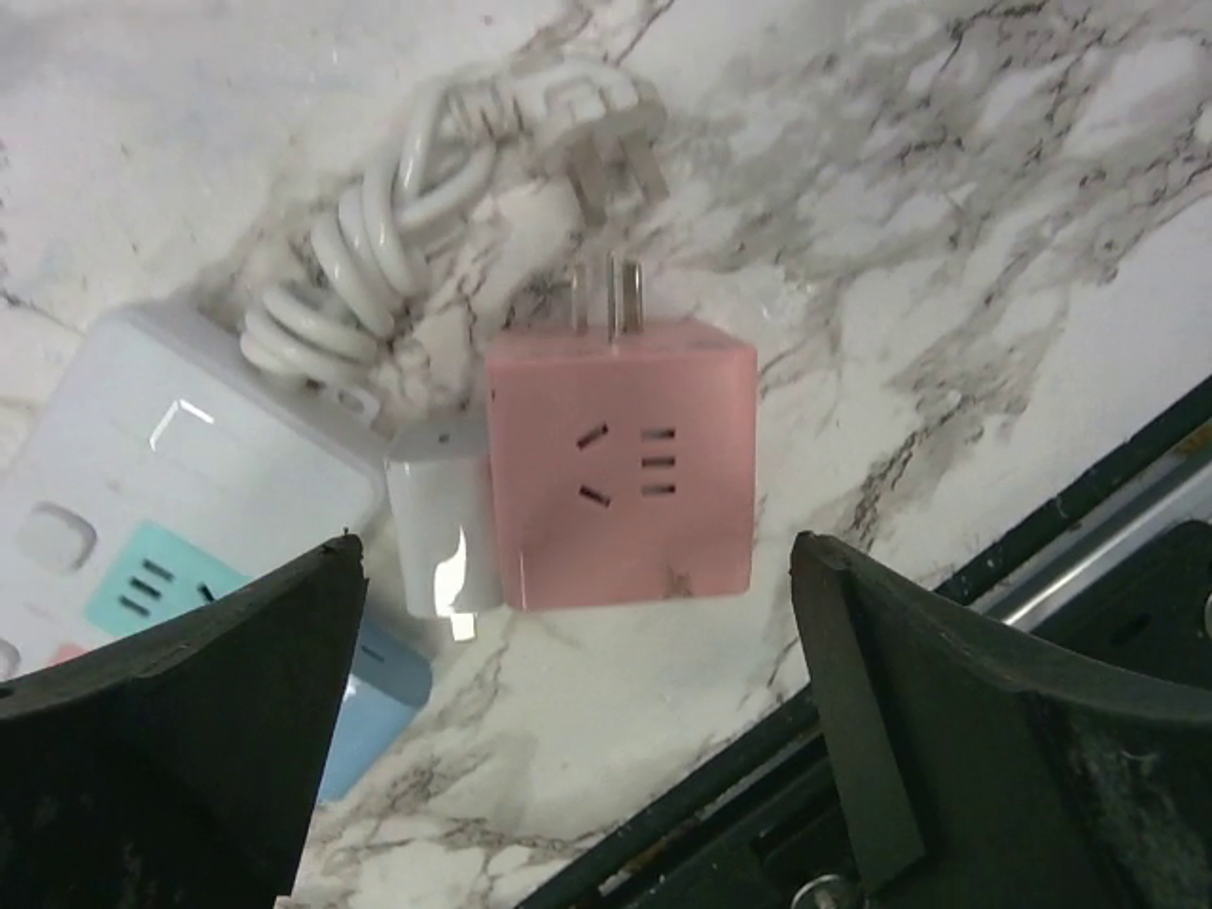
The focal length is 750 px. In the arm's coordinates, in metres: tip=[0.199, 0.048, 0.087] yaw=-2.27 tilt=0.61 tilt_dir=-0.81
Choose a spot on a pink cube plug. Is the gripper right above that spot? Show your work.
Pink cube plug: at (620, 464)
Spot straight below the gripper: (579, 524)
Error right in the picture ≈ 0.009 m
Error up in the picture ≈ 0.014 m
Picture right, in the arm's axes = (cos(yaw), sin(yaw)) = (cos(-2.27), sin(-2.27)) = (-0.644, -0.765)
Picture up, in the arm's axes = (-sin(yaw), cos(yaw)) = (0.765, -0.644)
Move = error right · picture right + error up · picture up = 0.009 · (-0.644, -0.765) + 0.014 · (0.765, -0.644) = (0.005, -0.016) m
New position = tip + move = (0.199, 0.048) + (0.005, -0.016) = (0.204, 0.032) m
Distance to move = √(0.005² + (-0.016)²) = 0.017 m
Lined up (within 0.02 m)? 0.017 < 0.02, so yes
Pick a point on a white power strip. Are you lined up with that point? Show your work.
White power strip: at (171, 472)
Spot straight below the gripper: (579, 524)
Error right in the picture ≈ -0.101 m
Error up in the picture ≈ 0.009 m
Picture right, in the arm's axes = (cos(yaw), sin(yaw)) = (cos(-2.27), sin(-2.27)) = (-0.644, -0.765)
Picture up, in the arm's axes = (-sin(yaw), cos(yaw)) = (0.765, -0.644)
Move = error right · picture right + error up · picture up = -0.101 · (-0.644, -0.765) + 0.009 · (0.765, -0.644) = (0.072, 0.071) m
New position = tip + move = (0.199, 0.048) + (0.072, 0.071) = (0.271, 0.119) m
Distance to move = √(0.072² + 0.071²) = 0.101 m
Lined up (within 0.02 m)? 0.101 ≥ 0.02, so no
